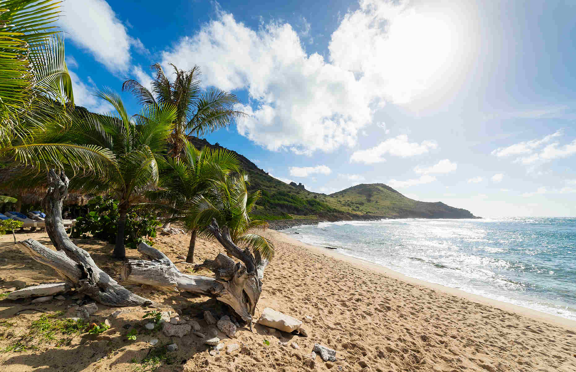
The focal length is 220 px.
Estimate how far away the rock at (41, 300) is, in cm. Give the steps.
Edge pixels: (31, 301), (53, 297)
Physical size ≈ 34.2 cm
Size in the image = √((53 - 31)² + (301 - 297)²) = 22 px
Depth = focal length × physical size / size in the image = 220 × 34.2 / 22 = 342.0 cm
